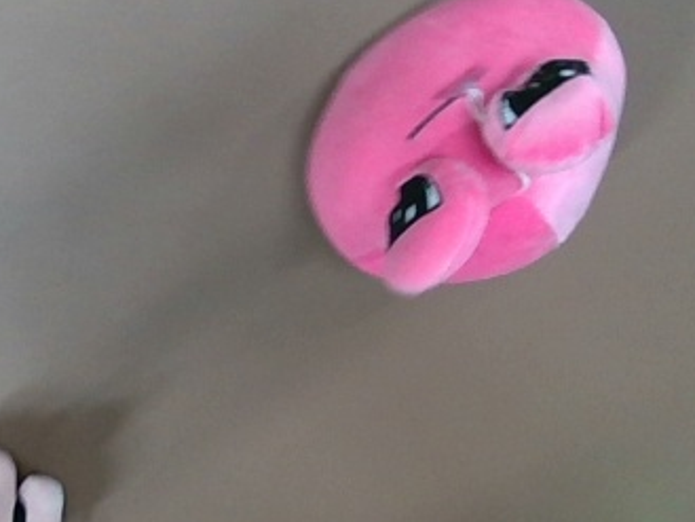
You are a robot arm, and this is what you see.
Find the depth of point column 546, row 68. Use centimeters.
Answer: 36.2 cm
distance from camera to point column 205, row 309 (centimeters)?
Answer: 59.6 cm
please estimate depth for point column 624, row 387
Use centimeters.
Answer: 64.3 cm
What distance separates point column 400, row 195 from the camera (centimeters)?
Answer: 39.2 cm
What's the z-distance of point column 36, row 301 from the camera (centimeters)?
Answer: 58.8 cm
Camera-to-point column 220, row 241 range (centimeters)?
Answer: 57.1 cm
In this image, is point column 412, row 159 over 90 cm away from the camera?
Answer: no
Please determine how far apart point column 412, row 159 and point column 220, row 241 are. Use centimeters.
Answer: 20.6 cm
